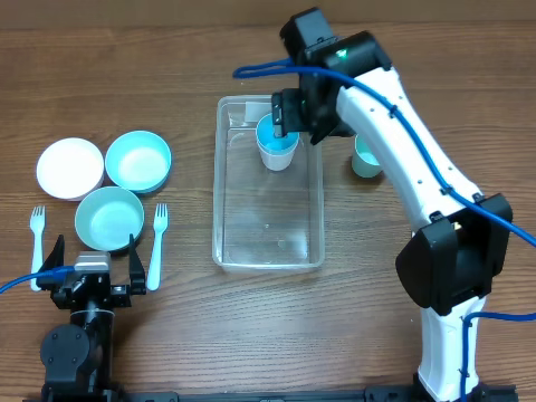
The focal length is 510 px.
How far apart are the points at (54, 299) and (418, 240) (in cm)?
48.1
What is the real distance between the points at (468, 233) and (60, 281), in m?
0.511
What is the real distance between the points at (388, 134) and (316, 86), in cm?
10.2
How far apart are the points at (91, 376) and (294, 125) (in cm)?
43.1
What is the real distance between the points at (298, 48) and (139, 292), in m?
0.410
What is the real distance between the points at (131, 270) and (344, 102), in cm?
36.6
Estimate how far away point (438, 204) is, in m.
0.490
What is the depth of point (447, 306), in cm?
54.0
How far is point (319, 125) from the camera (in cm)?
72.6
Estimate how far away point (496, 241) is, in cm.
50.2
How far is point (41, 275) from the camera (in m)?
0.684
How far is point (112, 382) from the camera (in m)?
0.705
